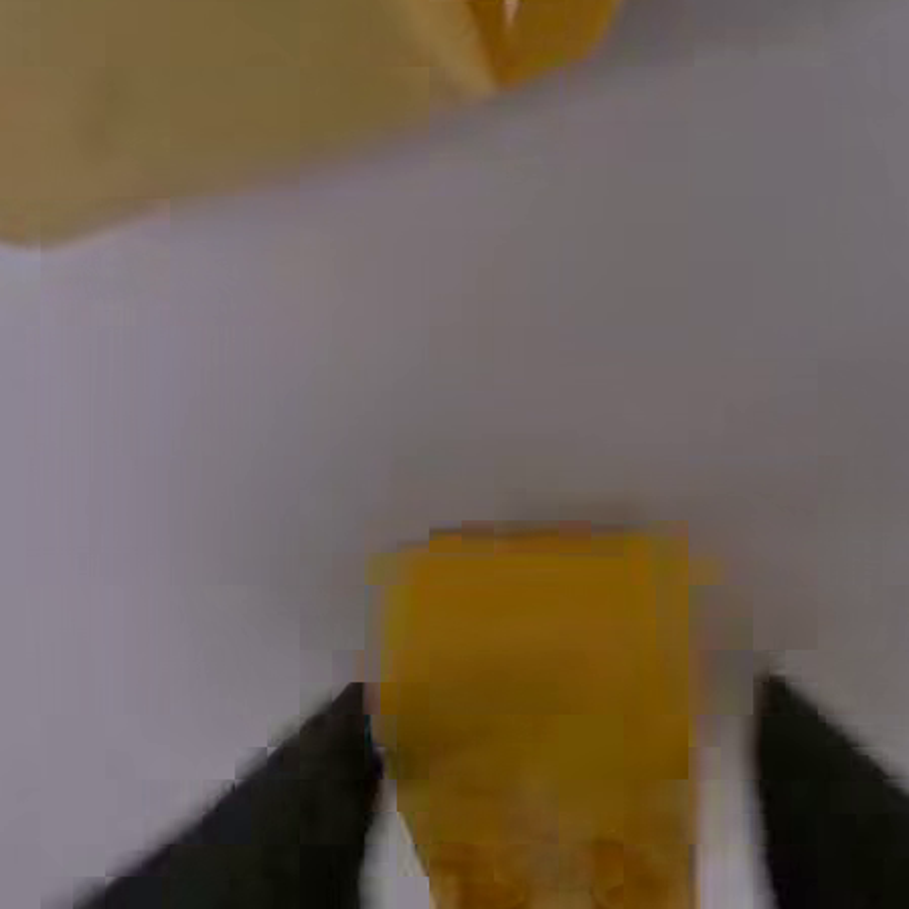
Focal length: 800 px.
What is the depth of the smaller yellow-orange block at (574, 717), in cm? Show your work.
Real span ~ 3.0 cm
Edge pixels: (375, 717), (693, 717)
Span in the image = 693 - 375 = 318 px
Distance from the camera = focal length * real span / span in the image = 800 * 3.0 / 318 = 7.5 cm
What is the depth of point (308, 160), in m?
0.071
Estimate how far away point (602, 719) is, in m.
0.073
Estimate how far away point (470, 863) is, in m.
0.082
